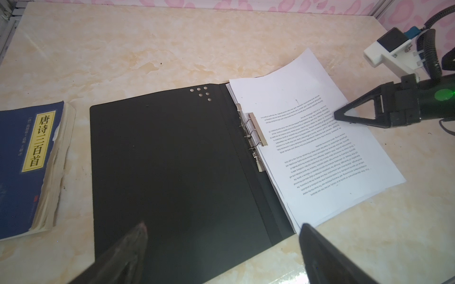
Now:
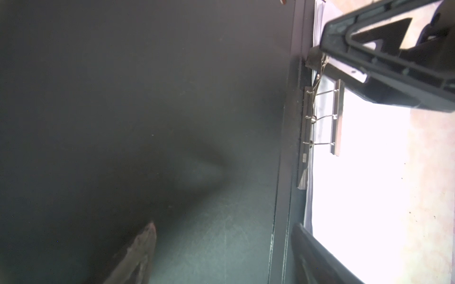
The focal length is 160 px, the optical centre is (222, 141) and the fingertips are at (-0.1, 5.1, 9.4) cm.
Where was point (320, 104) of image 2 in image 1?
[248, 127]
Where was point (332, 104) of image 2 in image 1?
[252, 125]
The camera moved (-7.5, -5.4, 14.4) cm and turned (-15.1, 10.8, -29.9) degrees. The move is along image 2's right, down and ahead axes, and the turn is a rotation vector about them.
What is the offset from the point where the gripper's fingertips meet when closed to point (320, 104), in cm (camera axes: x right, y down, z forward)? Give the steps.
In image 1: (248, 127)
Lens distortion: small
With the camera's turn undone = (248, 127) rotated by (15.1, -10.8, 29.9) degrees = (234, 93)
Disparity in x = 234 - 320 = -86 px
Pixels from centre = 234 - 222 = 12 px
Depth = (focal length * move right - pixels from centre * move ahead) / disparity = (160 * (-7.5) - 12 * 14.4) / (-86) = (-1200 - 172.8) / (-86) = -1372.8 / (-86) = 16.0 cm
Right of the camera ≈ 9.9 cm
Down from the camera ≈ -3.4 cm
Offset = (right, down, depth) - fingertips = (9.9, -3.4, 16.0) - (-0.1, 5.1, 9.4) = (10.0, -8.5, 6.6) cm
Between the fingers? no
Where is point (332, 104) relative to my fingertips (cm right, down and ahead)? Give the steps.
In image 1: (252, 125)
Lens distortion: small
With the camera's turn undone = (252, 125) rotated by (15.1, -10.8, 29.9) degrees = (239, 93)
Disparity in x = 239 - 332 = -93 px
Pixels from centre = 239 - 222 = 17 px
Depth = (focal length * move right - pixels from centre * move ahead) / disparity = (160 * (-7.5) - 17 * 14.4) / (-93) = (-1200 - 244.8) / (-93) = -1444.8 / (-93) = 15.5 cm
Right of the camera ≈ 10.7 cm
Down from the camera ≈ -3.4 cm
Offset = (right, down, depth) - fingertips = (10.7, -3.4, 15.5) - (-0.1, 5.1, 9.4) = (10.8, -8.5, 6.1) cm
Between the fingers? no
